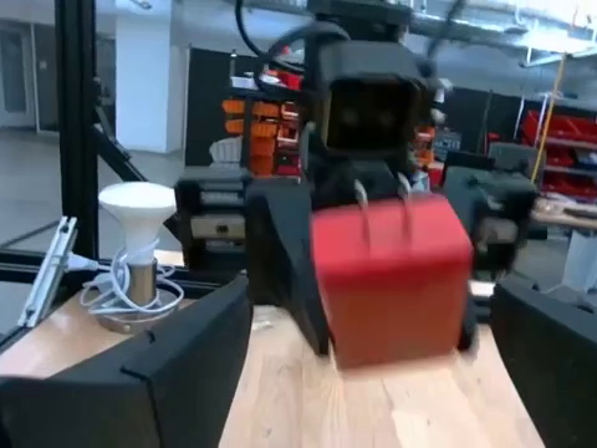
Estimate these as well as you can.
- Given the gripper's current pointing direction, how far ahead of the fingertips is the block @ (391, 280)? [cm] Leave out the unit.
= 0.6
